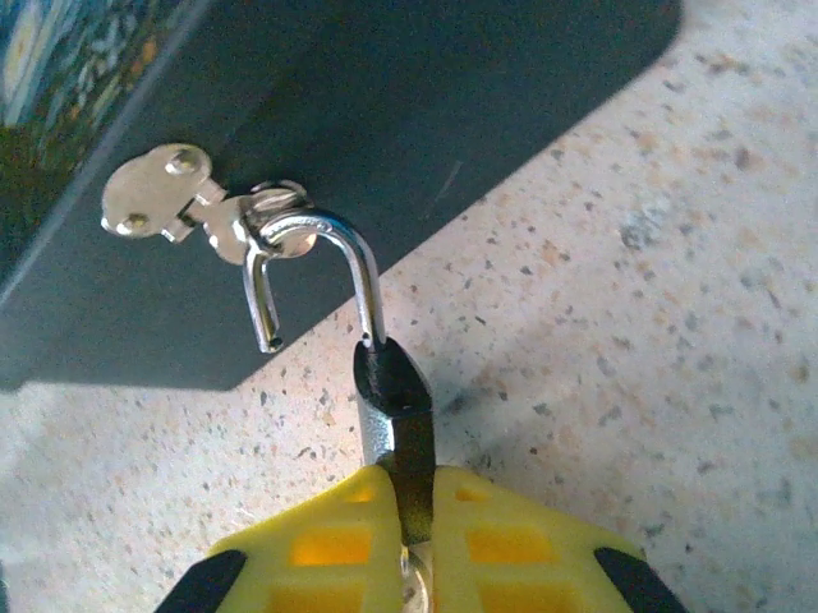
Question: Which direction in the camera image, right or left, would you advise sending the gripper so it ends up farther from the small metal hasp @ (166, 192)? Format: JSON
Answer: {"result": "right"}

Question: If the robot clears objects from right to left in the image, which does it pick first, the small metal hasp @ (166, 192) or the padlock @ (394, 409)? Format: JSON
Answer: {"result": "the padlock"}

